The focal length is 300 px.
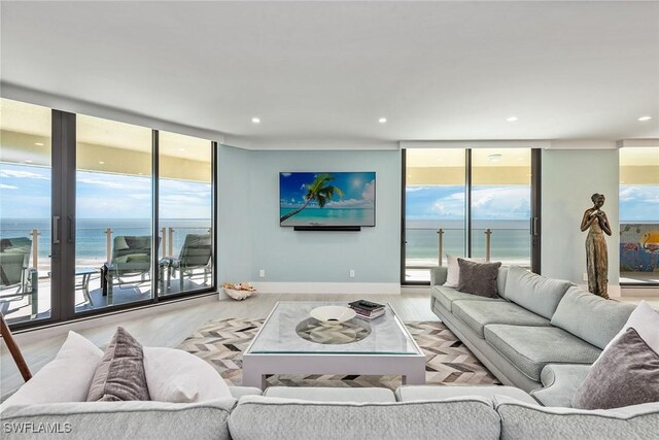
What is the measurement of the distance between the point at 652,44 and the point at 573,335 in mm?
2087

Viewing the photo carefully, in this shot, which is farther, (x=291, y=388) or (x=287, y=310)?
(x=287, y=310)

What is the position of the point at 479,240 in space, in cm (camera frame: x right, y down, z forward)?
(251, 34, 495)

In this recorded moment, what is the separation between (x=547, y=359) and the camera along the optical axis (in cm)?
177

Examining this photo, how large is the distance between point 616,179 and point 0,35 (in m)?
7.34

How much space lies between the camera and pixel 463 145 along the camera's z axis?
15.4ft

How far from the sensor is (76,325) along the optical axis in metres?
3.25

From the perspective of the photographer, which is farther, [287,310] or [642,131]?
[642,131]

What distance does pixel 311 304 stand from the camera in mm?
2898

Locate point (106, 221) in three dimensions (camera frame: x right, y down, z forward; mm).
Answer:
(-2696, 12, 3576)

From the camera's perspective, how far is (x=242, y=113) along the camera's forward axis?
11.4ft

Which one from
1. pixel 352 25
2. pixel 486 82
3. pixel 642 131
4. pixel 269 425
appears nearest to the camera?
pixel 269 425

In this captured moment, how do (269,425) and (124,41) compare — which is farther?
(124,41)

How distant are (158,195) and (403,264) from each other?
3.80 meters

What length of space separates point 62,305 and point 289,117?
327 centimetres

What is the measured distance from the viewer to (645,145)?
180 inches

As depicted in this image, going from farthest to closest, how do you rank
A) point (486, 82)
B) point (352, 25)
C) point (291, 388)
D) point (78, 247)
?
point (78, 247) > point (486, 82) > point (352, 25) > point (291, 388)

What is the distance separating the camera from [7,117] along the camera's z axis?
293 centimetres

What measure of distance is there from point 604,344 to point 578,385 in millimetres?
542

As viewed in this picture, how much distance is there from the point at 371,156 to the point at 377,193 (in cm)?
62

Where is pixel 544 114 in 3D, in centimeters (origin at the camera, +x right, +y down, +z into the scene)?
(253, -124, 348)

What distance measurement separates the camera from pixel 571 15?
1763mm

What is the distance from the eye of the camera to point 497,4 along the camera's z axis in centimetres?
168
